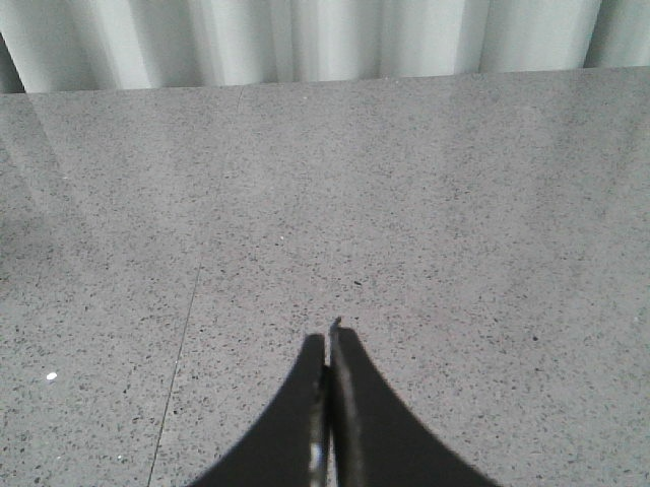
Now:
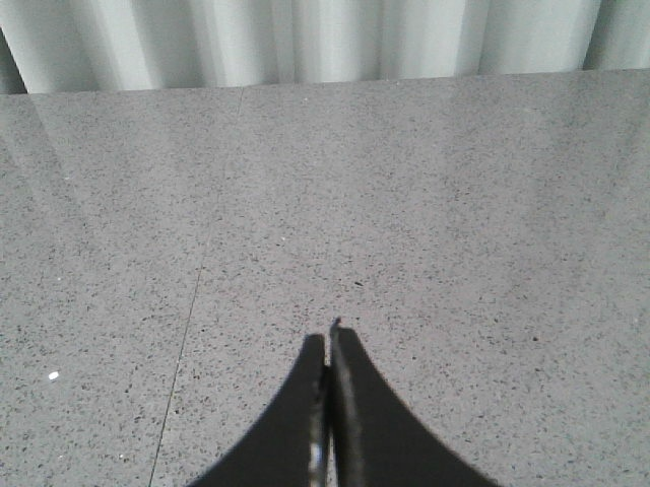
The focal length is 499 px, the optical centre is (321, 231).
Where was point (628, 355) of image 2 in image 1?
[628, 354]
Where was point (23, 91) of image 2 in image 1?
[22, 91]
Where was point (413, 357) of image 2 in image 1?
[413, 357]
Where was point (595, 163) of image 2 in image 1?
[595, 162]
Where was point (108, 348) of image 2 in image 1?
[106, 348]
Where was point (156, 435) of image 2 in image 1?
[155, 436]
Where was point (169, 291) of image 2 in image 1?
[167, 291]
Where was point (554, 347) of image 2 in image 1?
[553, 346]
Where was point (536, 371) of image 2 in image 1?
[536, 371]
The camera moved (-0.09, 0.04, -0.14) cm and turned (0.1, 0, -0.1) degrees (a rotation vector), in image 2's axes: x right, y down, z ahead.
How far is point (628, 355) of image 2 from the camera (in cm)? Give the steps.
Match in image 1: (628, 354)
Lens distortion: small
Without the rotation = (628, 354) rotated by (-0.1, 0, 0.1) degrees = (628, 355)
Disparity in x = 628 - 628 = 0 px, too small to triangulate
Depth ~ 32.4 cm
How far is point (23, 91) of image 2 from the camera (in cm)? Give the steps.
Match in image 1: (22, 91)
Lens distortion: small
Without the rotation = (22, 91) rotated by (-0.1, 0, 0.1) degrees = (22, 91)
Disparity in x = 22 - 23 = -1 px, too small to triangulate
Depth ~ 67.0 cm
